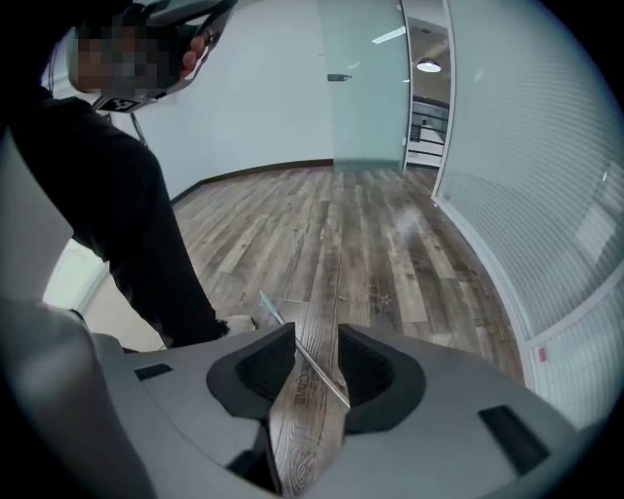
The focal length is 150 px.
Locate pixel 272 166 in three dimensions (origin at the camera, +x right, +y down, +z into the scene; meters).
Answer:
(-0.505, -1.043, 1.648)

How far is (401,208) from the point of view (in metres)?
0.85

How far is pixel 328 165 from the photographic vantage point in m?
1.61

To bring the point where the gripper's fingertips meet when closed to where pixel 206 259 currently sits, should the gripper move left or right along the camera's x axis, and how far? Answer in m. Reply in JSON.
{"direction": "left", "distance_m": 0.529}

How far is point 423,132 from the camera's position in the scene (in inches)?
48.39

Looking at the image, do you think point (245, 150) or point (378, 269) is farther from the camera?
point (245, 150)

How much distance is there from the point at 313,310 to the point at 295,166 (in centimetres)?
171.7

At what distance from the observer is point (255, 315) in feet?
1.45

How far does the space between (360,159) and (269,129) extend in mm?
1082

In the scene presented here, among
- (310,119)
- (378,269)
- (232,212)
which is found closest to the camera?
(378,269)

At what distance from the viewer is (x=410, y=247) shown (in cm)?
60.9

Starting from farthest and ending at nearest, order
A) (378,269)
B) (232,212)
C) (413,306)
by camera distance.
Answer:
(232,212), (378,269), (413,306)

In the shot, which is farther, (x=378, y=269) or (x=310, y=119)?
(x=310, y=119)

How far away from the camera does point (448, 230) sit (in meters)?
0.66

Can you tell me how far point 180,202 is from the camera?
1411 mm

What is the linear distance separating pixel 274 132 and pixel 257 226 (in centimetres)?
133.2

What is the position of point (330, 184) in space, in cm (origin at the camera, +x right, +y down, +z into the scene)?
(14.2, -55.6, 118.2)

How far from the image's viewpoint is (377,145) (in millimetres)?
1338

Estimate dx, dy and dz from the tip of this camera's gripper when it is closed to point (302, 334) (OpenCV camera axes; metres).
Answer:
(-0.024, 0.194, 0.289)

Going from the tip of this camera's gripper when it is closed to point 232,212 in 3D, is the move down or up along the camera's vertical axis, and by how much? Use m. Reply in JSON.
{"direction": "up", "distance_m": 0.324}

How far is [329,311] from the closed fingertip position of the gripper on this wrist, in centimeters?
36.8

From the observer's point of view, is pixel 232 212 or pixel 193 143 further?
pixel 193 143

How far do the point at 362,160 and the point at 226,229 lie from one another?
154.3cm

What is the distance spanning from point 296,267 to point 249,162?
1.73 metres

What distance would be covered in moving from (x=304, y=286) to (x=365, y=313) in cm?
22.3

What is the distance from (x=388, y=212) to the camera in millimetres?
819

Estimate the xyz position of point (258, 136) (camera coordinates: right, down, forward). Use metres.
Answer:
(-0.630, -1.315, 1.403)
